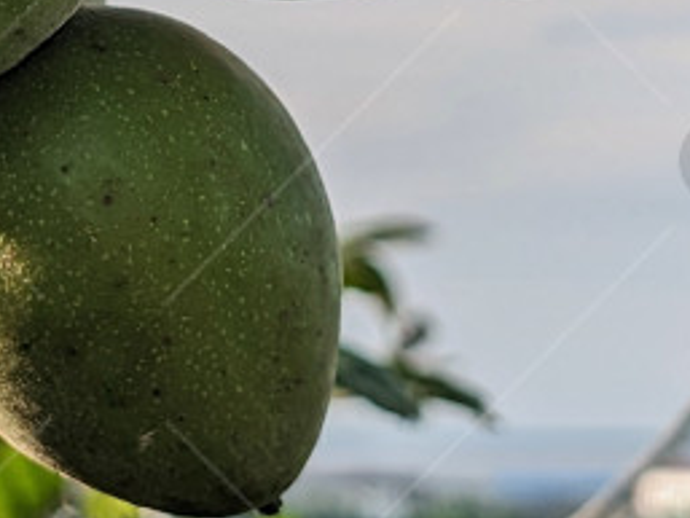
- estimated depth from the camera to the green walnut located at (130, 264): 35 cm
